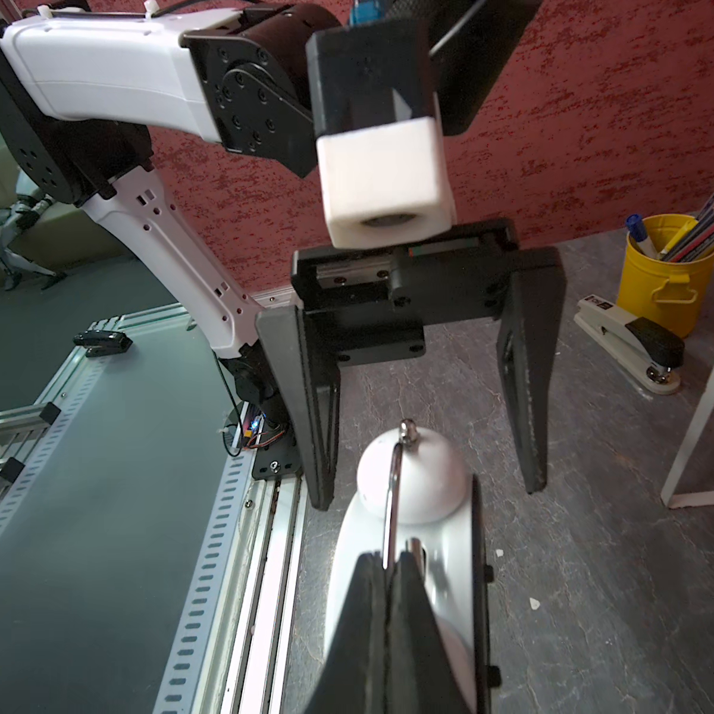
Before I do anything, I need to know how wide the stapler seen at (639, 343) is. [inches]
Just about 2.4 inches.
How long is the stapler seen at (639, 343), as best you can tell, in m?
Looks like 0.145 meters.
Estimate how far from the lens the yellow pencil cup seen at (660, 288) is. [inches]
Roughly 17.9 inches.
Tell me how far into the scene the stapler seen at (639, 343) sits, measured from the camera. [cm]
I'd estimate 46.2 centimeters.
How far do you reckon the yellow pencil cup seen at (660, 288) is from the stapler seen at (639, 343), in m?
My estimate is 0.061 meters.
